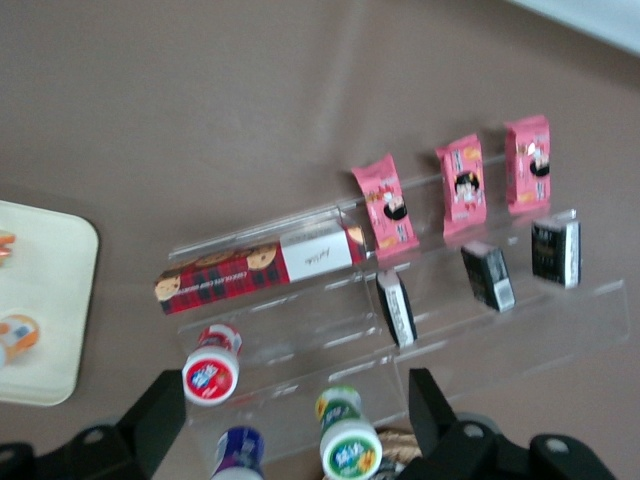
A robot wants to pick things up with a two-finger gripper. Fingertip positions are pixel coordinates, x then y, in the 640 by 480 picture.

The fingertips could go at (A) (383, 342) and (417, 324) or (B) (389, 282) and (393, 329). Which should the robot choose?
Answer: A

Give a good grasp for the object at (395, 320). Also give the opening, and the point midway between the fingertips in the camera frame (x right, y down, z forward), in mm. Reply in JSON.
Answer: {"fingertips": [[371, 312], [412, 299]], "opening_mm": 51, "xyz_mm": [79, 77, 452]}

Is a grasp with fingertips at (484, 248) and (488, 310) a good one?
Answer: No

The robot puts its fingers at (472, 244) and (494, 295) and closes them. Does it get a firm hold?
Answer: No

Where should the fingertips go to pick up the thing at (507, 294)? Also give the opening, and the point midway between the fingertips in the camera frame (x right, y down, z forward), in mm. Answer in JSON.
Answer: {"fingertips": [[456, 281], [509, 259]], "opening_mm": 71, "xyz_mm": [191, 36, 463]}

